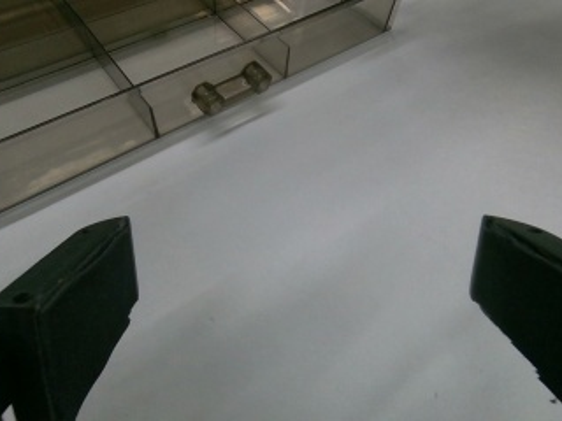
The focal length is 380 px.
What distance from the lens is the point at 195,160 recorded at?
0.540 feet

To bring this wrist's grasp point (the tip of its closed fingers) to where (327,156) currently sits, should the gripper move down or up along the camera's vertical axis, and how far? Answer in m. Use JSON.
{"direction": "up", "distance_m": 0.031}

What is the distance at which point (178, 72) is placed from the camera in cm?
14.6

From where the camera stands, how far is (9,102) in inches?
6.90

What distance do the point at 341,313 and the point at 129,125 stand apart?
10.9cm

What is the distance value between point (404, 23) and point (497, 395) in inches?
8.05

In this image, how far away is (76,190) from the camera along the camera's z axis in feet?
0.50

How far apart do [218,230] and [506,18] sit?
0.23 meters

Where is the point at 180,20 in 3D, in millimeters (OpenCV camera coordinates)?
(-59, -111, 218)

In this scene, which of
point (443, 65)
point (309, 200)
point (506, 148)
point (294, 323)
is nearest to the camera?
point (294, 323)

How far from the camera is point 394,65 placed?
210 millimetres

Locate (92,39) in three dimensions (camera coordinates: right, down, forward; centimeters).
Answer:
(-9.6, -8.7, 18.8)

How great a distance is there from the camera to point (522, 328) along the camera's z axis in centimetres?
8.0

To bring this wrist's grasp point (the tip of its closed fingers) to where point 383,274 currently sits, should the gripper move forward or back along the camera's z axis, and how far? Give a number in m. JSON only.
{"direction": "forward", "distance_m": 0.027}

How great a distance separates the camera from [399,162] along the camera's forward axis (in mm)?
171

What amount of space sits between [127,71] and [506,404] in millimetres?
212

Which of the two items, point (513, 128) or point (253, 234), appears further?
point (513, 128)

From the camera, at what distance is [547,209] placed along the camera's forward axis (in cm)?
16.2

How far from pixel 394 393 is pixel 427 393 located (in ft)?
0.03

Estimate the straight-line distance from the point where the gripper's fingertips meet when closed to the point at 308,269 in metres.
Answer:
0.03

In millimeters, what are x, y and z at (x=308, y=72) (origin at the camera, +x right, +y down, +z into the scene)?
(14, -73, 201)

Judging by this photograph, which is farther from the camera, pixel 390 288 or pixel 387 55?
pixel 387 55

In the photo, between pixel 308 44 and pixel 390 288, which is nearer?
pixel 390 288

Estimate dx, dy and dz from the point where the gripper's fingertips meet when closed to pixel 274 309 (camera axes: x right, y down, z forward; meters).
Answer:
(-0.006, 0.027, 0.017)

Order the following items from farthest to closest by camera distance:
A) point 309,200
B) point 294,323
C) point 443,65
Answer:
point 443,65, point 309,200, point 294,323

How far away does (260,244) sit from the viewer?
0.474 ft

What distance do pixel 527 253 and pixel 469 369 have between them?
0.07m
